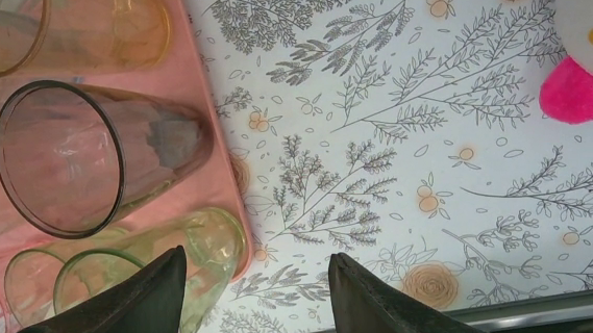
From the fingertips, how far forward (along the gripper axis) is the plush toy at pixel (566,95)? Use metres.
0.115 m
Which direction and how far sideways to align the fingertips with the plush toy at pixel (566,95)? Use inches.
6.8 in to the right
